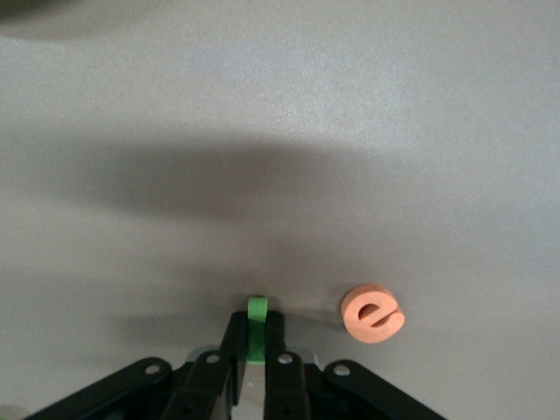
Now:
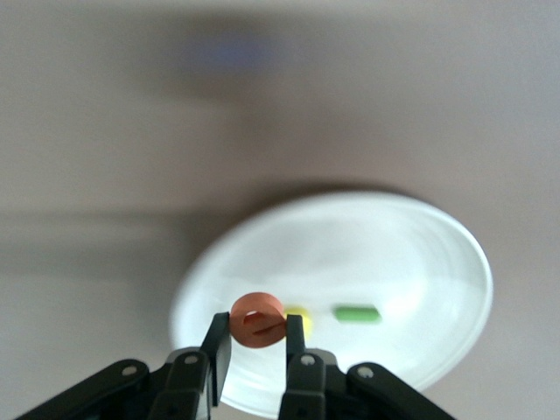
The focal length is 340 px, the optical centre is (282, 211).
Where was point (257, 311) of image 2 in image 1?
moved
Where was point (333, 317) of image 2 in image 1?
out of view
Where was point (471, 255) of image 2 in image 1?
out of view
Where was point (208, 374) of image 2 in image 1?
on the gripper
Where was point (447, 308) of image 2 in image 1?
out of view
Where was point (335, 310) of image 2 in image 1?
out of view
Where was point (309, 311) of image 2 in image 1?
out of view
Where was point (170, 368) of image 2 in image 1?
on the gripper
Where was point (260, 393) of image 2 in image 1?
out of view
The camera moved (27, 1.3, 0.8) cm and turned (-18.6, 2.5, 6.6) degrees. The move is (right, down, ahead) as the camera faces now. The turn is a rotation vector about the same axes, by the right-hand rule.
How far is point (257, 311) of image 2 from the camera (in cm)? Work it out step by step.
In image 1: it moved, so can't triangulate
Depth ≈ 15.1 cm
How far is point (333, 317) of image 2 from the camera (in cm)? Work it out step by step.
In image 1: out of view, so can't triangulate
Depth ≈ 23.5 cm
